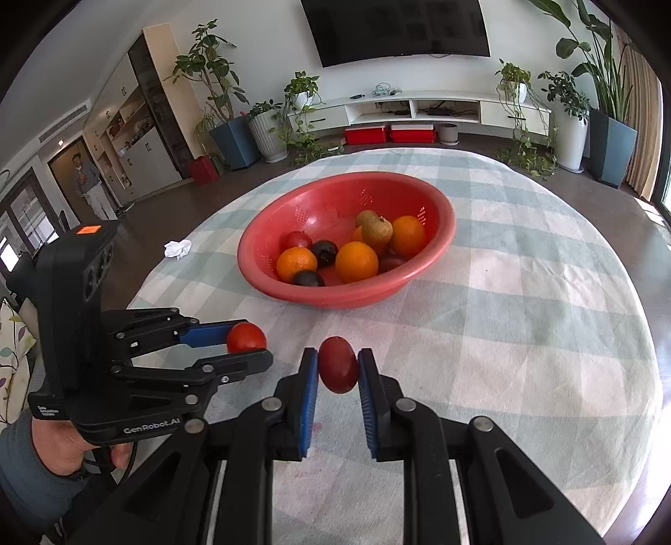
How far is the spot at (172, 128) from me, looking through this camera? Tell me briefly. It's roughly 2.18 m from the lens.
Could you work out the distance between the spot at (183, 133) and the spot at (400, 188)? Tell me briefly. My estimate is 3.15 m.
What's the as-the-crow-flies distance from the spot at (217, 135) to the spot at (172, 128)? Tell me briefly. The distance is about 0.95 m.
